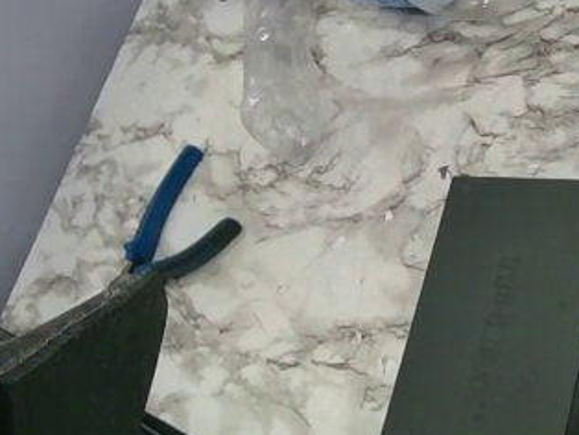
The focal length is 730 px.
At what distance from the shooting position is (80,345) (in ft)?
0.391

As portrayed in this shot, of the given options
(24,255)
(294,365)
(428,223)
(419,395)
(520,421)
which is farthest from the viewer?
(24,255)

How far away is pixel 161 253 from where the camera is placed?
62.6cm

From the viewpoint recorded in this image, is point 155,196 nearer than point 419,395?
No

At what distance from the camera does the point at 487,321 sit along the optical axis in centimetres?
34.6

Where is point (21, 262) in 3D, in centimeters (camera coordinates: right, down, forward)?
(-29.5, 5.0, 85.9)

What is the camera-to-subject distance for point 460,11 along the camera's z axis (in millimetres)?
473

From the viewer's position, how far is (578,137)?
1.221 ft

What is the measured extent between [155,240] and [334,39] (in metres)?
0.226

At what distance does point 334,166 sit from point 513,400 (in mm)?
232

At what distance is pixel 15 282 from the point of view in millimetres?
808

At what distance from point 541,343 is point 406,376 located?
0.252ft

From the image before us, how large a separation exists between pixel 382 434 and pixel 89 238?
43.8 cm

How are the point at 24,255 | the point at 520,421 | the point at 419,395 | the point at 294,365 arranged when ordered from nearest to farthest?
1. the point at 520,421
2. the point at 419,395
3. the point at 294,365
4. the point at 24,255

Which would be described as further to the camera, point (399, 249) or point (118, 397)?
point (399, 249)

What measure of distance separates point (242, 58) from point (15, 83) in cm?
31.3

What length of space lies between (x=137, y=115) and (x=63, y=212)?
13.2 cm

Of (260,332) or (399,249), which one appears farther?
(260,332)

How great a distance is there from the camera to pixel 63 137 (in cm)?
87.0

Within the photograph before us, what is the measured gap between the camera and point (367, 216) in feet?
1.531

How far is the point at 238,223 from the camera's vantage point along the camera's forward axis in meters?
0.555

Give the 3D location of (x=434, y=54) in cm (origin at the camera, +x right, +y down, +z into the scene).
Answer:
(9.8, -11.0, 47.7)

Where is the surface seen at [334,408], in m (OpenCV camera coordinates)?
(0.027, 0.112, 0.429)
